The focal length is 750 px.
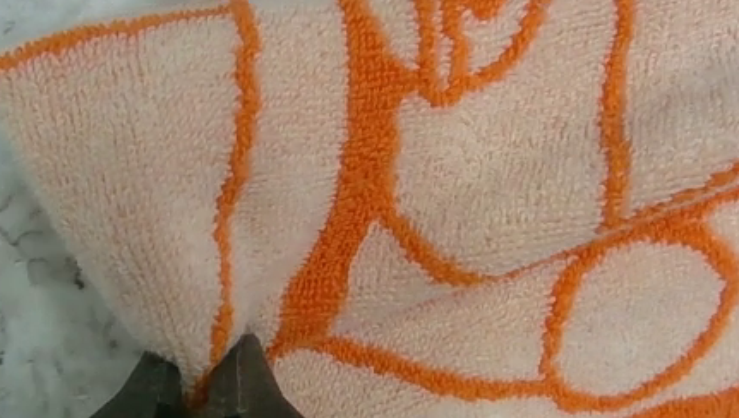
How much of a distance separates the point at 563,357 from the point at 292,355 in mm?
68

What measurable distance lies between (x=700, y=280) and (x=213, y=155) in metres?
0.128

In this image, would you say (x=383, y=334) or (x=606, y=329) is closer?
(x=383, y=334)

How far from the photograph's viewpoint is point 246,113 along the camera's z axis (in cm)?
13.9

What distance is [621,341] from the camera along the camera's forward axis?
0.190 m

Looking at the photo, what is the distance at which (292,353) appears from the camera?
0.154m

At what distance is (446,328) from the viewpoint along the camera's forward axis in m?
0.170

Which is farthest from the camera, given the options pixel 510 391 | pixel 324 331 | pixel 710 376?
pixel 710 376

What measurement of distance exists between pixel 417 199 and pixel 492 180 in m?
0.018

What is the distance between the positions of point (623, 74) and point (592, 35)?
0.012 m

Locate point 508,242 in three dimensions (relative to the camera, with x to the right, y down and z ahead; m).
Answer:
(0.030, 0.008, 0.171)

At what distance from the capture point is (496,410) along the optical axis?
17.7 centimetres

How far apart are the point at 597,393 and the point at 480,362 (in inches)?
1.35

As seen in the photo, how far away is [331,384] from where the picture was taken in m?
0.159

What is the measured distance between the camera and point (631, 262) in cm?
18.9

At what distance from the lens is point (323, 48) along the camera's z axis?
145mm

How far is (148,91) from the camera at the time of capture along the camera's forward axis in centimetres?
13.1

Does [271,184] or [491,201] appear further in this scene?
[491,201]

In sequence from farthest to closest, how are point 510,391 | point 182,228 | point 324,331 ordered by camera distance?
point 510,391 → point 324,331 → point 182,228

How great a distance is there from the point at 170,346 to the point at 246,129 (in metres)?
0.043

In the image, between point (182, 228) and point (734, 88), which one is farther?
point (734, 88)

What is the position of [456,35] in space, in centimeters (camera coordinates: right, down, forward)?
(1.7, -3.5, 15.7)

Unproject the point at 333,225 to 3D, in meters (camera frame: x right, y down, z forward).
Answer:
(-0.008, 0.003, 0.153)
